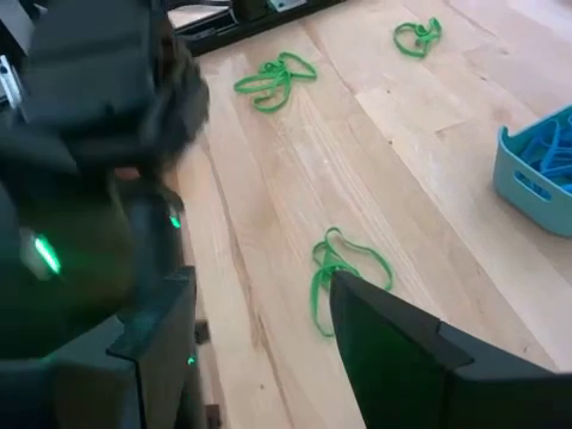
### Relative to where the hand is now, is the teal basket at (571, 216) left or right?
right

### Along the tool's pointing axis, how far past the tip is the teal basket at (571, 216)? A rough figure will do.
17 centimeters

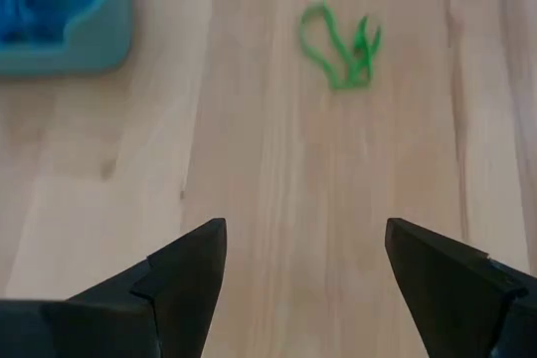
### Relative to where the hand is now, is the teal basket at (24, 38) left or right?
left

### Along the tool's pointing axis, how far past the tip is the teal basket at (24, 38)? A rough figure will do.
11 centimeters

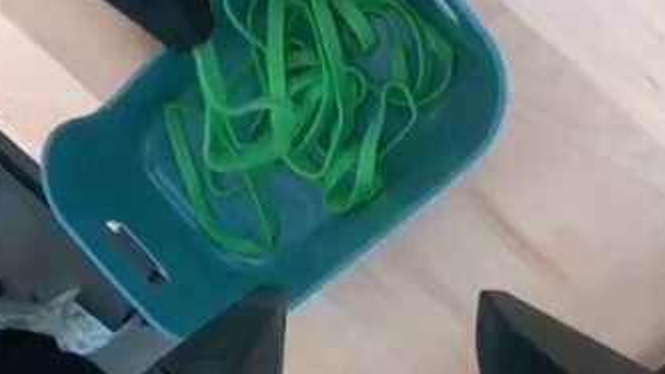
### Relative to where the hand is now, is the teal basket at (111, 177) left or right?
left

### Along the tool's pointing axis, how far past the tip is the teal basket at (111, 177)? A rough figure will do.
15 centimeters

